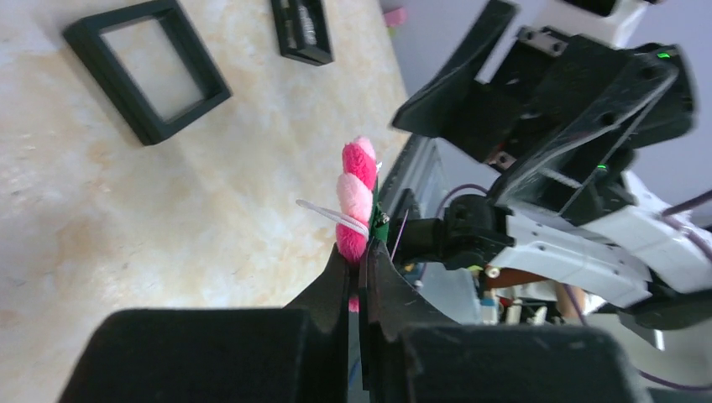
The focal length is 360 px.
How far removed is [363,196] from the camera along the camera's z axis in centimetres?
12.7

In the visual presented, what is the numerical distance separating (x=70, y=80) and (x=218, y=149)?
0.318ft

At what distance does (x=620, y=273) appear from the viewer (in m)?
0.440

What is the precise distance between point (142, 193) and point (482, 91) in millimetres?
229

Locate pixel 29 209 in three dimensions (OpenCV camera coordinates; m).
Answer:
(-0.156, 0.004, 0.168)

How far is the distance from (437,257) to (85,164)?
0.391 metres

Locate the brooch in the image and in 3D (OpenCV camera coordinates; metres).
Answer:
(357, 201), at (-0.002, 0.000, 0.126)

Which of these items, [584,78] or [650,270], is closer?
[584,78]

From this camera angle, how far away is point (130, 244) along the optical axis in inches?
8.13

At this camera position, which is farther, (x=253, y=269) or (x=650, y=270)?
(x=650, y=270)

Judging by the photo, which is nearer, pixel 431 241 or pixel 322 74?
pixel 322 74

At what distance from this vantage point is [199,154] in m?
0.254

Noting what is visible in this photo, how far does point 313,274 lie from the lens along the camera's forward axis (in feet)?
1.172

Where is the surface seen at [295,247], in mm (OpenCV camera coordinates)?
(-61, 42, 337)

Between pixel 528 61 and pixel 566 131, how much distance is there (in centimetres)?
8.0

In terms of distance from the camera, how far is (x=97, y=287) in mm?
189

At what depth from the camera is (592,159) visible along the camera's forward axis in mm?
215

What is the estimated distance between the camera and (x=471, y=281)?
2.999 ft
